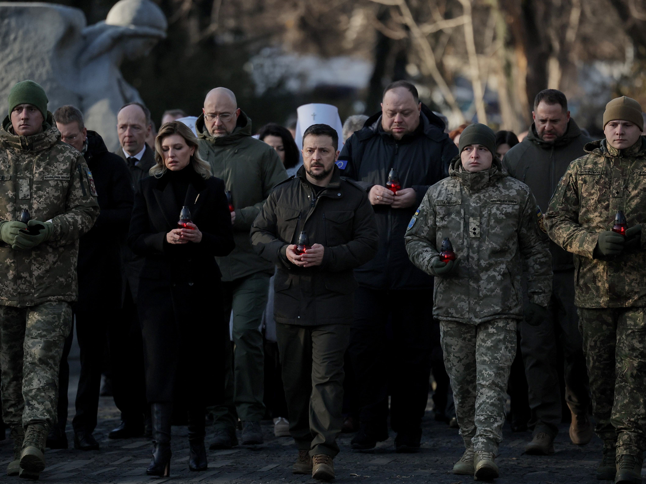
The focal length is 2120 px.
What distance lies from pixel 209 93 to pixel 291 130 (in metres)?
6.80

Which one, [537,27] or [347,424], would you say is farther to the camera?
[537,27]

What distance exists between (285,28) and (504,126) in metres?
14.6

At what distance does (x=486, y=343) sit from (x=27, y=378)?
2707 mm

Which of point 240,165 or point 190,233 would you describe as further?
point 240,165

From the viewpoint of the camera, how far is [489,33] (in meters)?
54.8

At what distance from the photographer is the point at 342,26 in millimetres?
59469

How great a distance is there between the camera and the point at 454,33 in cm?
6144

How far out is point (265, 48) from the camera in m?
53.1

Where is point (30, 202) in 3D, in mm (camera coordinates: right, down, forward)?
(-1769, -241, 12819)

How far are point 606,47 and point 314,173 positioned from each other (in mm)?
49826

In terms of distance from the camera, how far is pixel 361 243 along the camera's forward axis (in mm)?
12617

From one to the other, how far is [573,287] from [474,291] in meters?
2.12

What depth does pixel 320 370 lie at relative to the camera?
12453 millimetres

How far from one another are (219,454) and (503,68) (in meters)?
27.1

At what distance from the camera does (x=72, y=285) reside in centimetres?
1296

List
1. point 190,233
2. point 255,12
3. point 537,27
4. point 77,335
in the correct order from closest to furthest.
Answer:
point 190,233 → point 77,335 → point 537,27 → point 255,12

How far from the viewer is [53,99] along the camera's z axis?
2359 cm

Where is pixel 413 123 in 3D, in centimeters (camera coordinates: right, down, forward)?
(63, -82, 1470)

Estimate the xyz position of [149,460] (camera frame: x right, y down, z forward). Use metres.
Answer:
(-1.09, 1.38, 13.34)

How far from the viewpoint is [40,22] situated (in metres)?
23.7

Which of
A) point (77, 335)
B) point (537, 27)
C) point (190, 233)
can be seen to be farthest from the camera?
point (537, 27)

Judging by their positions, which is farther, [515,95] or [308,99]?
[308,99]
